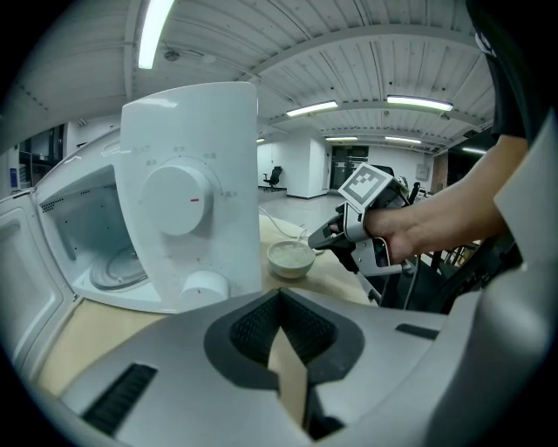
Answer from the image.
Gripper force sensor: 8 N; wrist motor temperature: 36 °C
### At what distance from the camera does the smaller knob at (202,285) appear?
Roughly 8.5 centimeters.

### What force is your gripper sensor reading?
8 N

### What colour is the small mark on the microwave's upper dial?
The mark on the upper dial is red.

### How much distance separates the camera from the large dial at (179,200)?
Roughly 5.8 centimeters.

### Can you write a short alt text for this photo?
Wide-angle view from a gripper facing an open white microwave, with a bowl beside it and a person's arm holding another gripper device.

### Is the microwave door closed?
No, the microwave door is open.

